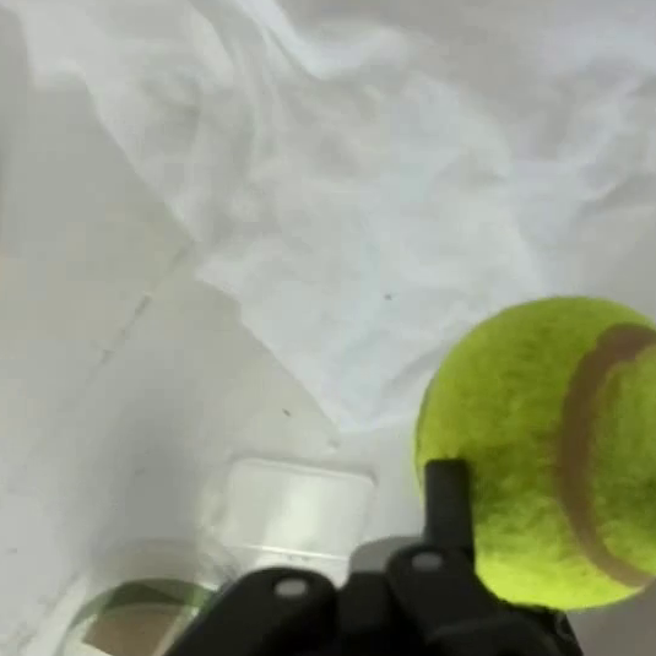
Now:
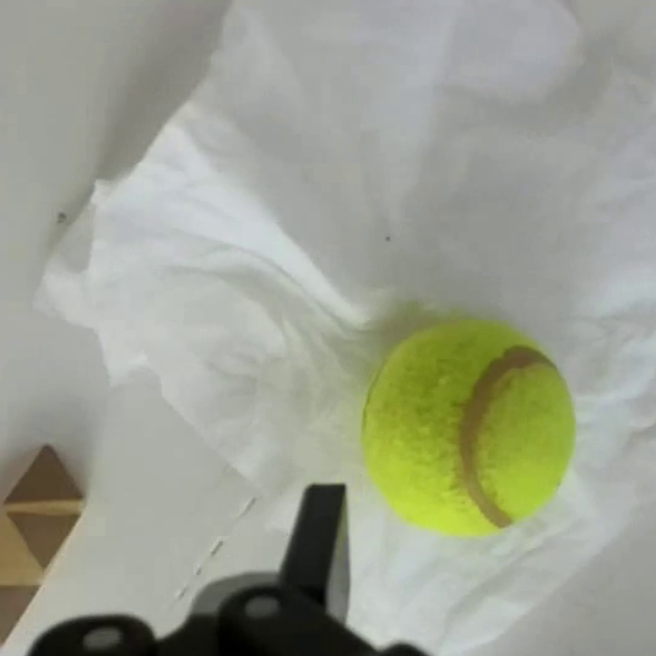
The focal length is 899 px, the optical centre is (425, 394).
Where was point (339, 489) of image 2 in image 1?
on the gripper
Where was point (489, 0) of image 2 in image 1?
out of view
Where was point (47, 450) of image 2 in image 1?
out of view
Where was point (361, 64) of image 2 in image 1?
out of view
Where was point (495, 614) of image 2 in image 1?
hidden
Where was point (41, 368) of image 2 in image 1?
out of view
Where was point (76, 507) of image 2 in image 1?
out of view
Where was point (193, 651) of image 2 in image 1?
on the gripper
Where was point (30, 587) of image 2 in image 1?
out of view
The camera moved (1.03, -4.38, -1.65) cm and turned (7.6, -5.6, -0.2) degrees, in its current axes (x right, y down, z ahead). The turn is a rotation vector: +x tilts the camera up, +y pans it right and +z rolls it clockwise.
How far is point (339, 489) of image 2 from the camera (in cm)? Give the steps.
Match in image 1: it moves with the camera, so can't triangulate
Depth ≈ 14.7 cm
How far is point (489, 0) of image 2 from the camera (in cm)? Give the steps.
Match in image 1: out of view, so can't triangulate
Depth ≈ 25.7 cm
